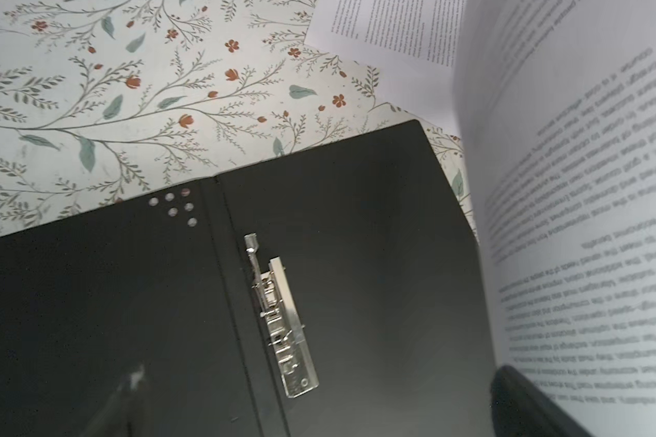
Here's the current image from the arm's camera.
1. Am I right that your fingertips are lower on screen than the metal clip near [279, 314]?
Yes
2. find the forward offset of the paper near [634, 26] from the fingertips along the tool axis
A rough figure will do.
Approximately 79 millimetres
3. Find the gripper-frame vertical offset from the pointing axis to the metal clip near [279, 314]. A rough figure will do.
Down by 146 millimetres
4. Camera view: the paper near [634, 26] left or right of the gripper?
Right
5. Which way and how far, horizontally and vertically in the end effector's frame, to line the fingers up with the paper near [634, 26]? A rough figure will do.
Right by 120 millimetres, up by 80 millimetres
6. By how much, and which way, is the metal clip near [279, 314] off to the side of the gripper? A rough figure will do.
Left by 33 millimetres
